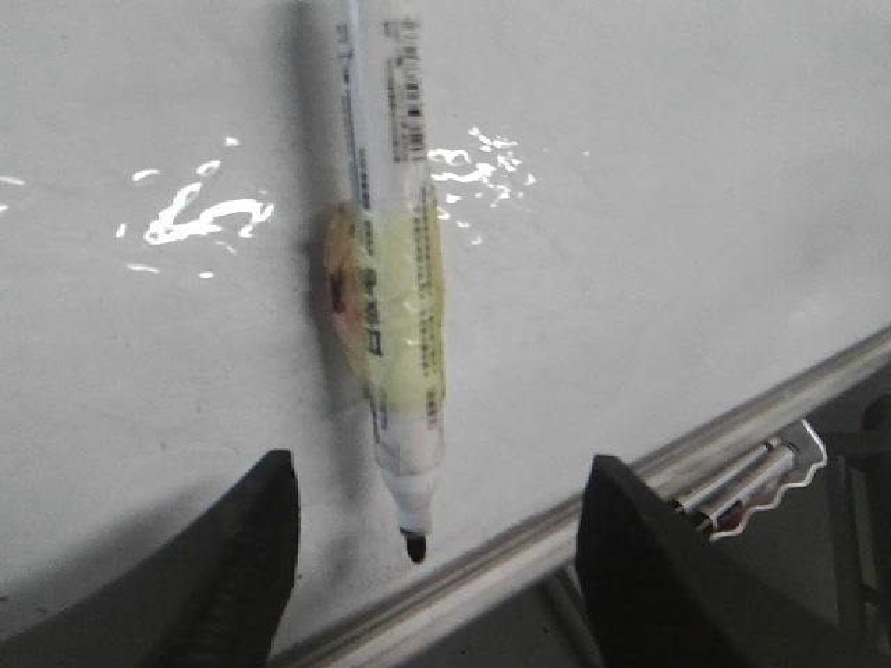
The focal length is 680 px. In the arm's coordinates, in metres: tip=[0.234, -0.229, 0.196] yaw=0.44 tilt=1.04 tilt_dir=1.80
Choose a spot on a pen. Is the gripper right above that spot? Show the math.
Pen: pixel (382, 247)
Spot straight below the gripper: (325, 610)
Error right in the image ≈ -0.017 m (measured in the arm's xy plane; from this camera angle, the point appears right of the landing spot)
Error up in the image ≈ 0.044 m
Image right, in the arm's axes = (cos(yaw), sin(yaw)) = (cos(0.44), sin(0.44)) = (0.905, 0.426)
Image up, in the arm's axes = (-sin(yaw), cos(yaw)) = (-0.426, 0.905)
Move = error right * image right + error up * image up = -0.017 * (0.905, 0.426) + 0.044 * (-0.426, 0.905) = (-0.034, 0.033) m
New position = tip + move = (0.234, -0.229) + (-0.034, 0.033) = (0.200, -0.196) m
Distance to move = sqrt((-0.034)^2 + 0.033^2) = 0.047 m
Lined up (within 0.02 m)? 0.047 >= 0.02, so no
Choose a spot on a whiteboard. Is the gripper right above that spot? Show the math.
Whiteboard: pixel (663, 173)
Spot straight below the gripper: (325, 610)
Error right in the image ≈ 0.080 m
Error up in the image ≈ 0.127 m
Image right, in the arm's axes = (cos(yaw), sin(yaw)) = (cos(0.44), sin(0.44)) = (0.905, 0.426)
Image up, in the arm's axes = (-sin(yaw), cos(yaw)) = (-0.426, 0.905)
Move = error right * image right + error up * image up = 0.080 * (0.905, 0.426) + 0.127 * (-0.426, 0.905) = (0.018, 0.149) m
New position = tip + move = (0.234, -0.229) + (0.018, 0.149) = (0.252, -0.080) m
Distance to move = sqrt(0.018^2 + 0.149^2) = 0.150 m
Lined up (within 0.02 m)? 0.150 >= 0.02, so no
